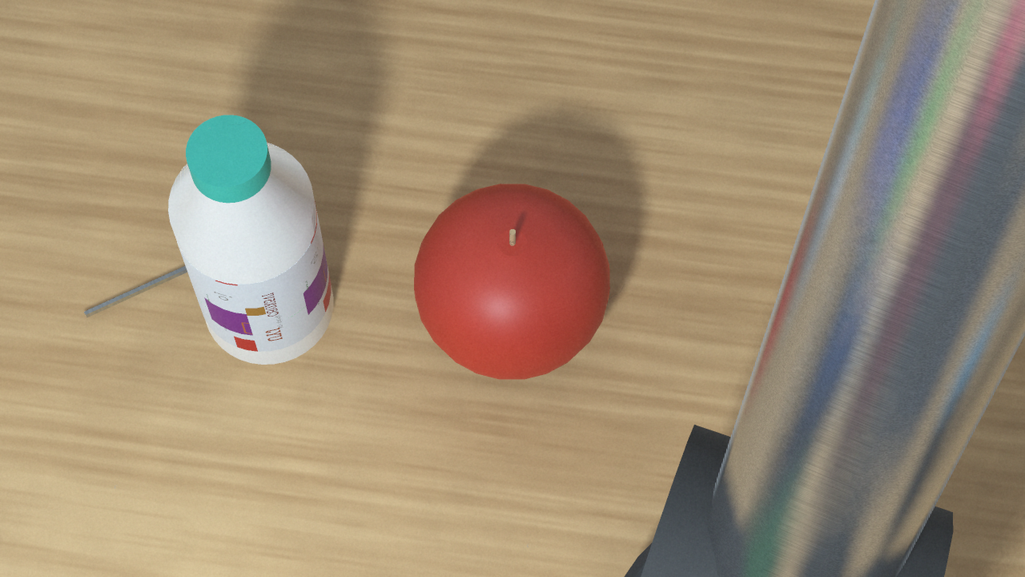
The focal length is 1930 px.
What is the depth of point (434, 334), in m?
0.79
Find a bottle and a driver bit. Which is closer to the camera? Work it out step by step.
Bottle: pixel (251, 242), depth ≈ 72.9 cm
Driver bit: pixel (135, 292), depth ≈ 83.7 cm
Depths: 72.9 < 83.7
Answer: bottle
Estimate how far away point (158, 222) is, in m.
0.85
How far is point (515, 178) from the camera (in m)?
0.86
